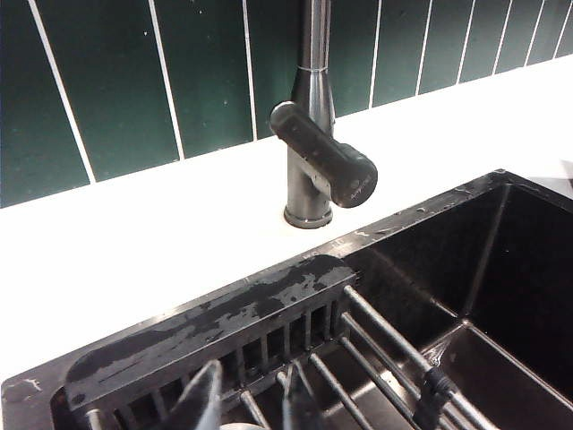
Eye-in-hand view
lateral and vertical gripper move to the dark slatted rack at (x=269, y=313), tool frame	Left: 1 centimeter; down: 12 centimeters.
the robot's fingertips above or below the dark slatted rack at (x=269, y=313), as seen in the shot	Below.
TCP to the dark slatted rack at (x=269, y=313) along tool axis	16 centimeters.
